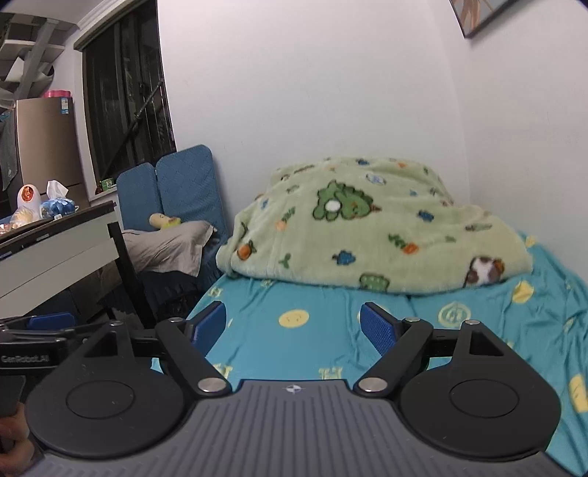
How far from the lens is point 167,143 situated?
55.60 inches

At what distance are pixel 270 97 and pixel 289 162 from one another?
334 millimetres

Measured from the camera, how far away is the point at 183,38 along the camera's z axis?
1.11 meters

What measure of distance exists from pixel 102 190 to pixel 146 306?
46.67 inches

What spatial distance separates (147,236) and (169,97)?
2.604 feet

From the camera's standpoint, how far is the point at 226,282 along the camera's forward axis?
31.72 inches

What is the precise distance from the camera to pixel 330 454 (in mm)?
36

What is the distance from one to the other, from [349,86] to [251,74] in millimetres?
474

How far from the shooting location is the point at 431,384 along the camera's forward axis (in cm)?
5.2

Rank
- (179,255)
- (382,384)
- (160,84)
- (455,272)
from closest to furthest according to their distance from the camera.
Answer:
(382,384), (455,272), (179,255), (160,84)

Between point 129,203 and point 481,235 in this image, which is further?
point 129,203

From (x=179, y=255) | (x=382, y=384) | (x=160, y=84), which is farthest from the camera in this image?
(x=160, y=84)

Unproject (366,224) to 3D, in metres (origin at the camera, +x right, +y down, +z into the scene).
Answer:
(0.184, -0.039, 0.700)

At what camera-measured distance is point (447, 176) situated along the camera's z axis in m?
1.13

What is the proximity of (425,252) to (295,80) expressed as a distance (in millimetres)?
981

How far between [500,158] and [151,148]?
180.6 cm

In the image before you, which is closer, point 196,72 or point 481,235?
point 481,235

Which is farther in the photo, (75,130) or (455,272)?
(75,130)

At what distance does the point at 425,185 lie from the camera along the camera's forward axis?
977 mm

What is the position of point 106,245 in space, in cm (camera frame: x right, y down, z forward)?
(-59.1, 2.2, 70.6)

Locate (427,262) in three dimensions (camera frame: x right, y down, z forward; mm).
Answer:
(299, 53, 570)

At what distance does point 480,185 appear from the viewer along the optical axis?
3.258 feet

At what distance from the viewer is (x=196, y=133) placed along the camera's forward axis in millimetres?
1285
